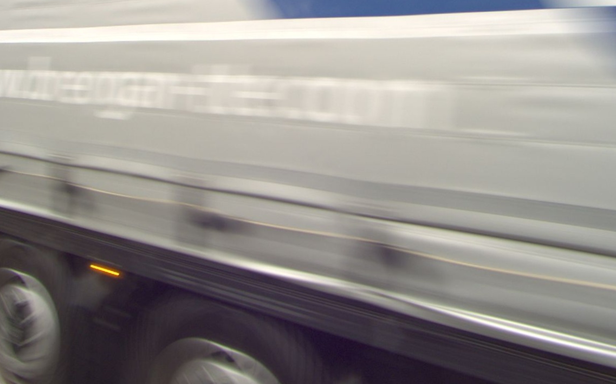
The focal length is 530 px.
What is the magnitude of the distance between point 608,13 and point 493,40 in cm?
26

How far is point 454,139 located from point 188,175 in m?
0.95

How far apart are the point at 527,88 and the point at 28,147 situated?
2082mm

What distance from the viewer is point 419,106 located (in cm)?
158

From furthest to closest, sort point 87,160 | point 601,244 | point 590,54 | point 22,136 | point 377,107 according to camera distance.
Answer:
point 22,136
point 87,160
point 377,107
point 601,244
point 590,54

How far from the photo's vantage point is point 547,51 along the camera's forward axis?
1.36 meters

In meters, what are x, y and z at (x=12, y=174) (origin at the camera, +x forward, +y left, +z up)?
(2.47, 1.41, 0.08)

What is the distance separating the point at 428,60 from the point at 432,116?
16 cm

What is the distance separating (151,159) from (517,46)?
1.29 meters

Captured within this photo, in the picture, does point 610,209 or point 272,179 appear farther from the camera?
point 272,179

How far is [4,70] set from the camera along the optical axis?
8.74 feet

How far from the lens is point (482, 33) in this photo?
5.06ft

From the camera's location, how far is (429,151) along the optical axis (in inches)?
63.0

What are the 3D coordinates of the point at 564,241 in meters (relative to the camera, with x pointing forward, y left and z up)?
(1.39, -0.64, -0.12)

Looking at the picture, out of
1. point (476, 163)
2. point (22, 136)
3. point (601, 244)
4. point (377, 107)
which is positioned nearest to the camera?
point (601, 244)

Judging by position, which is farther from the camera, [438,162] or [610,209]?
[438,162]

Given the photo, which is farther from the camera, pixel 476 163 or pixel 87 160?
pixel 87 160

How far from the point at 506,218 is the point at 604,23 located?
51 cm

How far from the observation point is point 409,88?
5.22 feet

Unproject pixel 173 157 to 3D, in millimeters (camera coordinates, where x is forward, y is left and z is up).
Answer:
(1964, 504, 127)

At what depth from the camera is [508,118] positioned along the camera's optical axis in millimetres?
1412

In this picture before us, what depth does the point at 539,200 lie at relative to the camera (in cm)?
148

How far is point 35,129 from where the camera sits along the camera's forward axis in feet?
7.81
